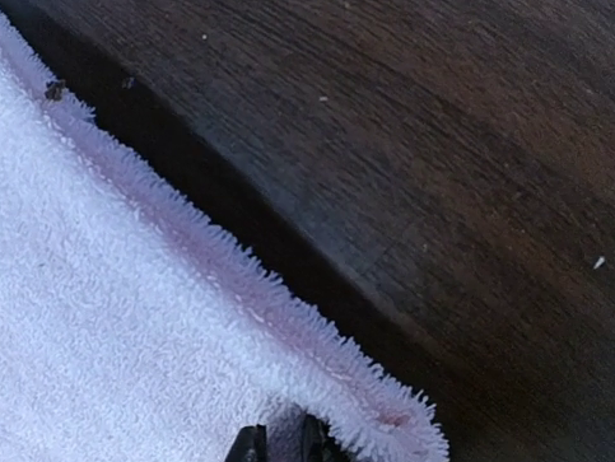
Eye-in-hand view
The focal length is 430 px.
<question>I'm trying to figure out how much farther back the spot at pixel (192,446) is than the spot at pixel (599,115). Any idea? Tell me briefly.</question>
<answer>My estimate is 36 mm.</answer>
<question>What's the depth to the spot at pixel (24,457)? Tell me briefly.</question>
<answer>It's roughly 136 mm from the lens.</answer>
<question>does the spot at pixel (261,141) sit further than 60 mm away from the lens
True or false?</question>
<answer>True</answer>
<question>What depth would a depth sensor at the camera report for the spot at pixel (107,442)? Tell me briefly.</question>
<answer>Somewhere near 118 mm.</answer>
